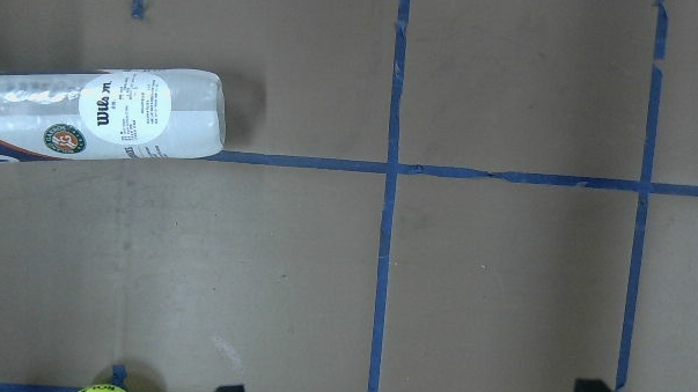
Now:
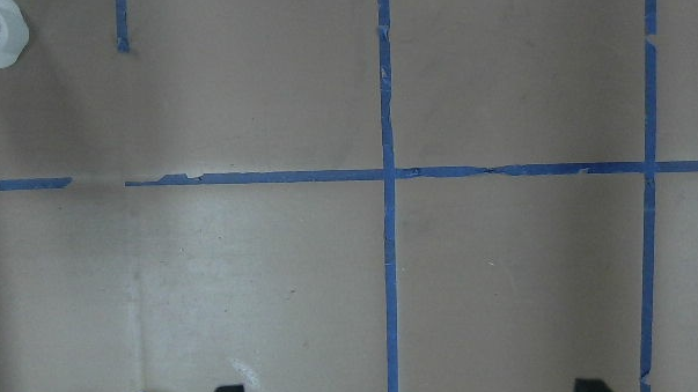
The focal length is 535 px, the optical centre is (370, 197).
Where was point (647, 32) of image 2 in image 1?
[655, 57]
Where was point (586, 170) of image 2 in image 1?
[583, 184]
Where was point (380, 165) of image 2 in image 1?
[384, 159]
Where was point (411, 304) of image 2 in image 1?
[400, 299]
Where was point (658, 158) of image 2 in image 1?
[653, 180]
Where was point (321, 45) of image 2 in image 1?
[337, 33]
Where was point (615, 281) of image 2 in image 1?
[600, 294]
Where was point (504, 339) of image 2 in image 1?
[487, 341]
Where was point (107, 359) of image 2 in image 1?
[87, 327]
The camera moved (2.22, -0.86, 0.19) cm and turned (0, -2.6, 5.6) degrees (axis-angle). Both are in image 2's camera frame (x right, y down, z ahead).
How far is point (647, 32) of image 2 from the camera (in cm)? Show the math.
Same point in image 1: (655, 57)
Lens distortion: small
Without the rotation = (655, 57) rotated by (0, 2.6, -5.6) degrees = (671, 24)
Disparity in x = 671 - 647 = 24 px
Pixels from centre = 671 - 370 = 301 px
Depth = (focal length * move right - pixels from centre * move ahead) / disparity = (535 * 2.22 - 301 * 0.19) / 24 = (1187.7 - 57.19) / 24 = 1130.51 / 24 = 47.1 cm
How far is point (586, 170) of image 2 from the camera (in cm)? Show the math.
Same point in image 1: (583, 184)
Lens distortion: small
Without the rotation = (583, 184) rotated by (0, 2.6, -5.6) degrees = (609, 161)
Disparity in x = 609 - 586 = 23 px
Pixels from centre = 609 - 370 = 239 px
Depth = (focal length * move right - pixels from centre * move ahead) / disparity = (535 * 2.22 - 239 * 0.19) / 23 = (1187.7 - 45.41) / 23 = 1142.29 / 23 = 49.7 cm
